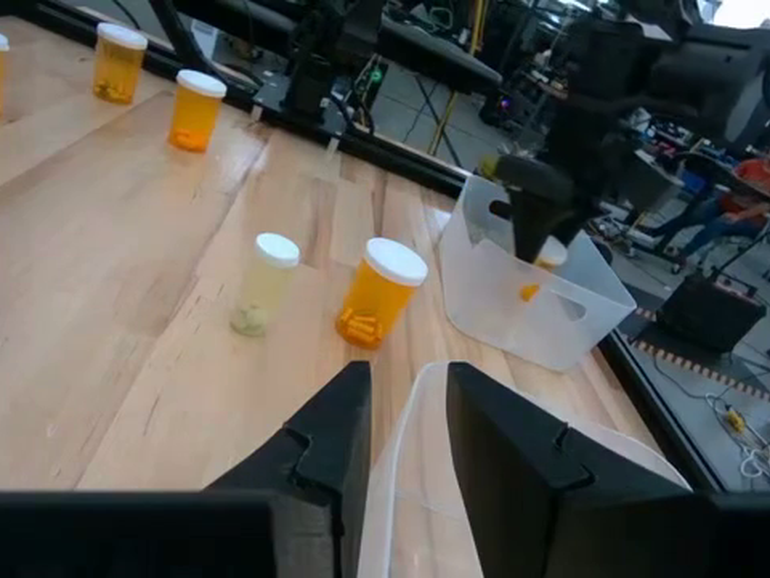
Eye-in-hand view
Checking: how far is the pale yellow bottle near x=278, y=254 from my camera right now? Round it. Answer: 30 centimeters
Exceeds 5 centimeters in width: the pale yellow bottle near x=278, y=254? Answer yes or no. Answer: no
